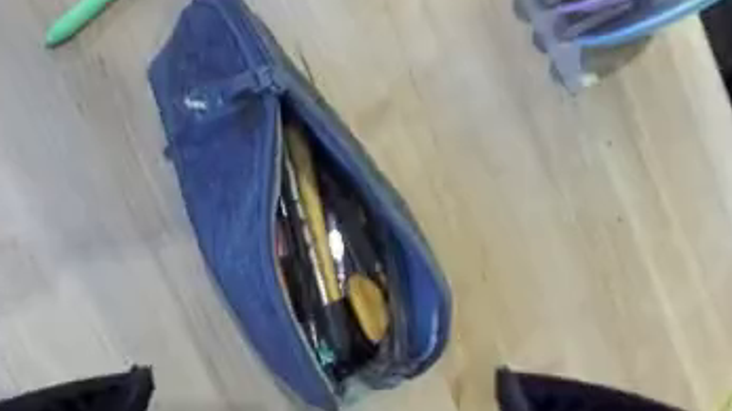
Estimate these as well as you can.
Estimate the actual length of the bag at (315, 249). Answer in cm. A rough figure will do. I'd say 23 cm.
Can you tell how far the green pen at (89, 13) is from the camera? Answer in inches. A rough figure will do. Looks like 16 in.
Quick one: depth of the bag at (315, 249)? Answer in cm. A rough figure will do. 43 cm, roughly.
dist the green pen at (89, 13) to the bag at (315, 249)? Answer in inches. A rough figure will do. Roughly 7 in in a straight line.
